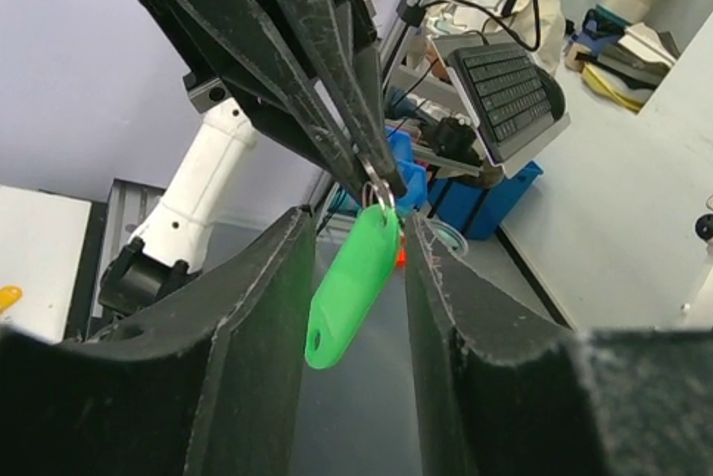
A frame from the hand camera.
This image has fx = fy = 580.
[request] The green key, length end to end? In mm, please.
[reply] 47 mm
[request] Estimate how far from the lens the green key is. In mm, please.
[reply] 147 mm
